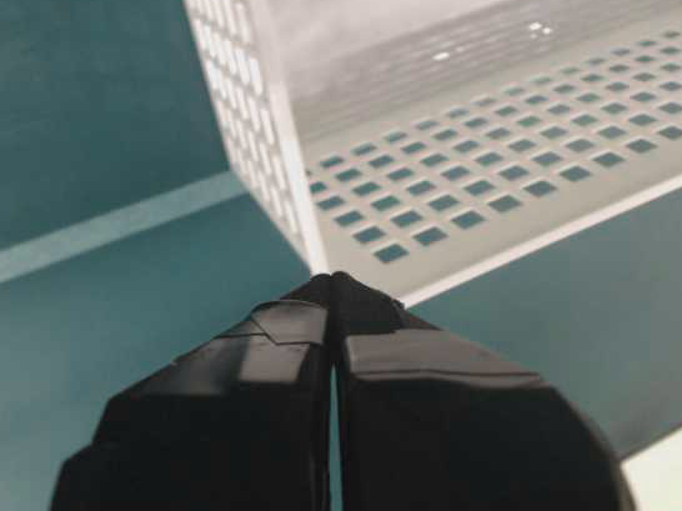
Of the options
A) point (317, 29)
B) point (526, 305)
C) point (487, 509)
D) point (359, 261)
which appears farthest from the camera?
point (526, 305)

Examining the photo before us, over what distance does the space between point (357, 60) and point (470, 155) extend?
67 millimetres

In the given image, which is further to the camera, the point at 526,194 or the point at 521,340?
the point at 521,340

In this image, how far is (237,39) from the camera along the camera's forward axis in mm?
233

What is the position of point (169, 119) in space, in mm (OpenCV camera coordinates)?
(-69, -55, 321)

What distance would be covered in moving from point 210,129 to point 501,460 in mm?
263

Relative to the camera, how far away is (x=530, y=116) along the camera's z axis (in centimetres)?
33.4

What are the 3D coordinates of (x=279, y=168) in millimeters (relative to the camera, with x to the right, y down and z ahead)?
(-18, -26, 235)

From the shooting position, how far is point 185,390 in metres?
0.09

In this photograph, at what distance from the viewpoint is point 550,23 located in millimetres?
371

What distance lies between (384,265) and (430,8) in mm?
137

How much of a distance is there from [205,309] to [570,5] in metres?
0.22

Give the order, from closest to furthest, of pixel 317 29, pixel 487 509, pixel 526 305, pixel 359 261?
pixel 487 509
pixel 359 261
pixel 317 29
pixel 526 305

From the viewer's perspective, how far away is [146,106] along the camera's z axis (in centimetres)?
31.5

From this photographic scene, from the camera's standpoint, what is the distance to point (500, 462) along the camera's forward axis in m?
0.09

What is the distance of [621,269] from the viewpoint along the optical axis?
475 millimetres

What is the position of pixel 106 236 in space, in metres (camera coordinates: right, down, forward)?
(-0.097, -0.008, 0.328)

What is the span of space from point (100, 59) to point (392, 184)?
0.397 feet

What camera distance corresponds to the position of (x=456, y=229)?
0.28 meters

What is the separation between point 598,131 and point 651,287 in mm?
208

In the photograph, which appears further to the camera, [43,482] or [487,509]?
[43,482]

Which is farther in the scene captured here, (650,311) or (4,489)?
(650,311)

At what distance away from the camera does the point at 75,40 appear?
29.5cm
